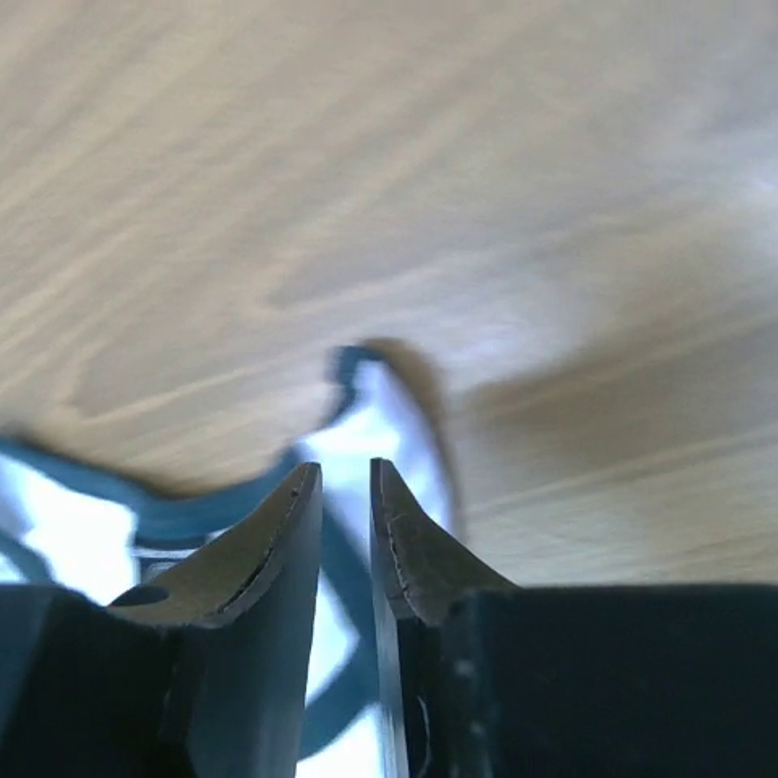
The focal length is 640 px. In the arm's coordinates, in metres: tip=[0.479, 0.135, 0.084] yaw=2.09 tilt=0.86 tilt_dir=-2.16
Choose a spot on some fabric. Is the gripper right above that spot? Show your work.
Fabric: pixel (4, 511)
Spot straight below the gripper: (426, 437)
Gap right in the image ≈ -0.193 m
Gap up in the image ≈ -0.047 m
Image right, in the arm's axes = (cos(yaw), sin(yaw)) = (cos(2.09), sin(2.09)) = (-0.496, 0.868)
Image up, in the arm's axes = (-sin(yaw), cos(yaw)) = (-0.868, -0.496)
Move = gap right × image right + gap up × image up = -0.193 × (-0.496, 0.868) + (-0.047) × (-0.868, -0.496) = (0.137, -0.144) m
Target = tip + move = (0.479, 0.135) + (0.137, -0.144) = (0.616, -0.009) m
Distance to move = √(0.137² + (-0.144)²) = 0.199 m
Lined up (within 0.02 m)? 0.199 ≥ 0.02, so no
